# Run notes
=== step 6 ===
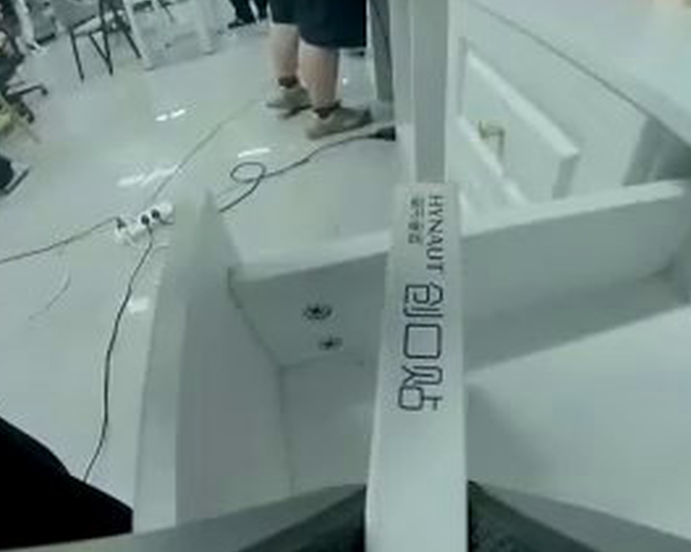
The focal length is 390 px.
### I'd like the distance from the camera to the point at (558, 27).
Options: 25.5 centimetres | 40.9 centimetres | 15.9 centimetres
25.5 centimetres

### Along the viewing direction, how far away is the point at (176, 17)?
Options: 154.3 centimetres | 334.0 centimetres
334.0 centimetres

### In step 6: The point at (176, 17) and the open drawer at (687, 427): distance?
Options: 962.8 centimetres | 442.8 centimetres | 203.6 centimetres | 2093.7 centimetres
442.8 centimetres

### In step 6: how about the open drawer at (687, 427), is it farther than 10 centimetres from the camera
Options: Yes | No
Yes

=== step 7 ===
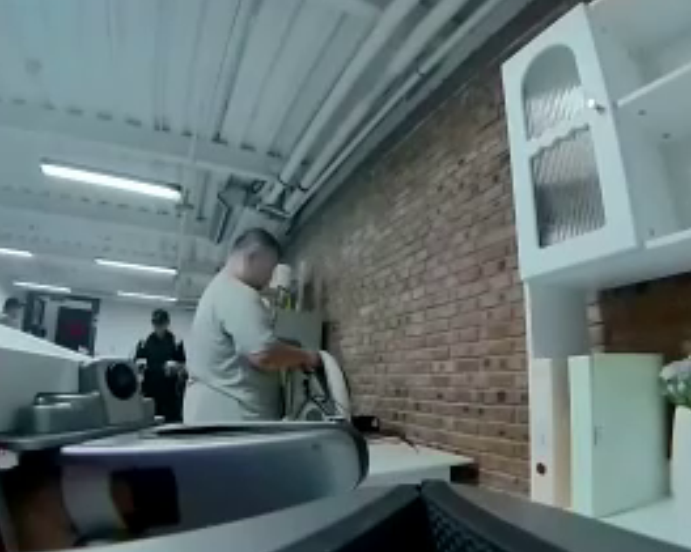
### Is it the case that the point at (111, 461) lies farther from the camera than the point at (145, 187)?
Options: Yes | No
No

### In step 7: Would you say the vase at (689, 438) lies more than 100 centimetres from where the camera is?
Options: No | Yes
No

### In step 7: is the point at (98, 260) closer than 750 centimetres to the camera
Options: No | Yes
Yes

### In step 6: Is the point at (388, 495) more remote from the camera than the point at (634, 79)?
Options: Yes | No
No

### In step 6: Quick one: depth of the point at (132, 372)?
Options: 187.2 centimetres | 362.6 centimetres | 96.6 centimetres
96.6 centimetres

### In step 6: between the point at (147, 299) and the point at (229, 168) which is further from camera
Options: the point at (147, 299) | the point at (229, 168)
the point at (229, 168)

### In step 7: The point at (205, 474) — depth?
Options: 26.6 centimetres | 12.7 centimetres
12.7 centimetres

